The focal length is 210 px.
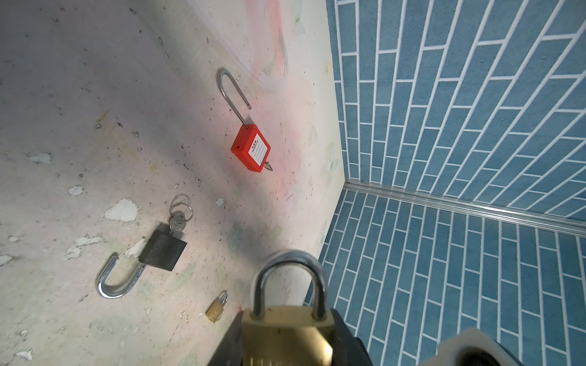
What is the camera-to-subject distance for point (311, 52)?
0.37m

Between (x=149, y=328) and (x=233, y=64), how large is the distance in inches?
10.60

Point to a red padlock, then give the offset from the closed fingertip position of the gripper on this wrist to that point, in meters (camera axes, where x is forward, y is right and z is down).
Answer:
[250,148], offset (0.155, -0.041, -0.108)

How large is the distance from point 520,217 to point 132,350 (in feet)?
3.24

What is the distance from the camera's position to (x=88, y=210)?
0.470 feet

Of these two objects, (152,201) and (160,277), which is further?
(160,277)

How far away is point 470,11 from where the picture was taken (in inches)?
13.42

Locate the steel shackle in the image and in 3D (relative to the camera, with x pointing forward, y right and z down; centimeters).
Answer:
(290,257), at (7.5, 0.2, 1.9)

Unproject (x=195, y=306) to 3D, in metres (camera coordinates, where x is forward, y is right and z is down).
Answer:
(0.251, -0.109, 0.121)

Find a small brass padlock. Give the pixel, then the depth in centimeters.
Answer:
[217,309], 27.5 centimeters

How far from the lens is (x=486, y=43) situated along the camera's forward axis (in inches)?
14.30

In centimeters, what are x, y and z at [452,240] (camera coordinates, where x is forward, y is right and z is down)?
(68.1, 55.5, 12.6)

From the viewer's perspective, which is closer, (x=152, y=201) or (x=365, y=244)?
(x=152, y=201)

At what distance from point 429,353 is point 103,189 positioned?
0.79 m

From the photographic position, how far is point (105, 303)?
164 millimetres

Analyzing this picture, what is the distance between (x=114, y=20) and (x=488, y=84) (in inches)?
23.39

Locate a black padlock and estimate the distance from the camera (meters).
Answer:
(162, 250), 0.186 meters

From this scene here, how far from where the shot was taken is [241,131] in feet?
0.83

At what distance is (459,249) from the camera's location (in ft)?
2.18

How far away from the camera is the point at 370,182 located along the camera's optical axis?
831 millimetres

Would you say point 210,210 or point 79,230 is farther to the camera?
point 210,210
